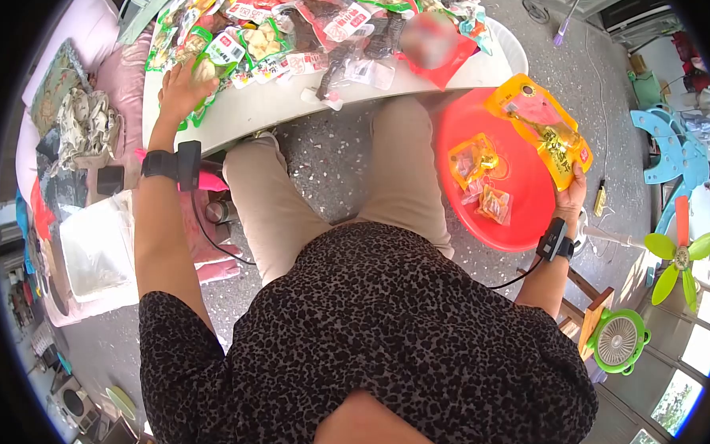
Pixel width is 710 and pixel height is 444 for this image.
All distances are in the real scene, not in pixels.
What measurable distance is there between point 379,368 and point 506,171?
99.5 centimetres

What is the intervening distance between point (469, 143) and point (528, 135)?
0.511 metres

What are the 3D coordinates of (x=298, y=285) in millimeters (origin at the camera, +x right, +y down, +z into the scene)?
(-58, 65, 237)

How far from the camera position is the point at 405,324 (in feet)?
0.603

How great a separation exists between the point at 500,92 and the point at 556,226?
28.2 centimetres

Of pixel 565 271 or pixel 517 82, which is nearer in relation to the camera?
pixel 565 271

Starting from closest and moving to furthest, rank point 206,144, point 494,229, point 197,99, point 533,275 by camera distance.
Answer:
1. point 197,99
2. point 533,275
3. point 206,144
4. point 494,229

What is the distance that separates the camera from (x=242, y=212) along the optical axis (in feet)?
1.338

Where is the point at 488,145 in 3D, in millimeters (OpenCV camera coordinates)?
(530, -307, 830)

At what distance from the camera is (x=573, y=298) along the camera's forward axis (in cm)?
98.1

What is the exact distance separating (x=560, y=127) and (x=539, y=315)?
350 mm

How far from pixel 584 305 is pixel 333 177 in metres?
1.777

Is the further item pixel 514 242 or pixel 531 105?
pixel 514 242

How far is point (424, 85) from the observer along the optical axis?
35.3 cm

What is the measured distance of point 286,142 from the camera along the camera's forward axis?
0.815m

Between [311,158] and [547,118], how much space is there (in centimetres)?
72.4

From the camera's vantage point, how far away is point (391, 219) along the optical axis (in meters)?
0.429

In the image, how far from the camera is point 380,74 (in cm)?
34.5

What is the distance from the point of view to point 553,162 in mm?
322

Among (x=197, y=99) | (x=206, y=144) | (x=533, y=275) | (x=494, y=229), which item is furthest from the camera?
(x=494, y=229)

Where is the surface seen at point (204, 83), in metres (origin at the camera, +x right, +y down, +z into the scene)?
(-0.237, -0.213, 0.278)

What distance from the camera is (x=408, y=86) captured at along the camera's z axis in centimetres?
35.6

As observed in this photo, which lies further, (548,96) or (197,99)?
(548,96)
